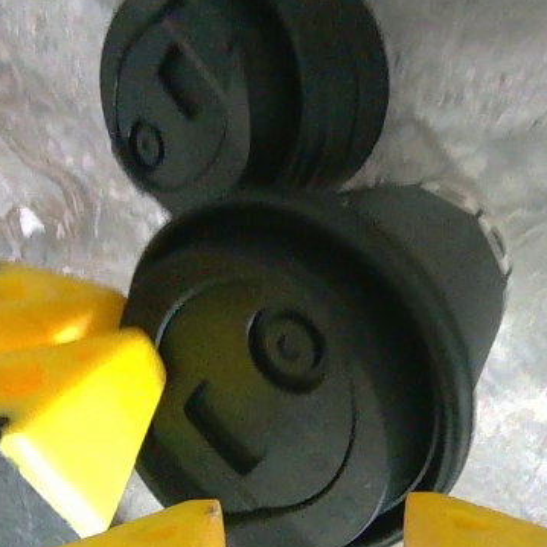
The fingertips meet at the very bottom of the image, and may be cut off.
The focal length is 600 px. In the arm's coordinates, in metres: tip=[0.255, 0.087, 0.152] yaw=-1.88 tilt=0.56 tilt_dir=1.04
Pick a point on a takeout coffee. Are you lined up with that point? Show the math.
Takeout coffee: at (307, 375)
Spot straight below the gripper: (383, 447)
Error right in the image ≈ -0.017 m
Error up in the image ≈ 0.011 m
Image right, in the arm's axes = (cos(yaw), sin(yaw)) = (cos(-1.88), sin(-1.88)) = (-0.304, -0.953)
Image up, in the arm's axes = (-sin(yaw), cos(yaw)) = (0.953, -0.304)
Move = error right × image right + error up × image up = -0.017 × (-0.304, -0.953) + 0.011 × (0.953, -0.304) = (0.016, 0.013) m
Target = tip + move = (0.255, 0.087) + (0.016, 0.013) = (0.271, 0.100) m
Length of the move = √(0.016² + 0.013²) = 0.021 m
Lined up (within 0.02 m)? 0.021 ≥ 0.02, so no
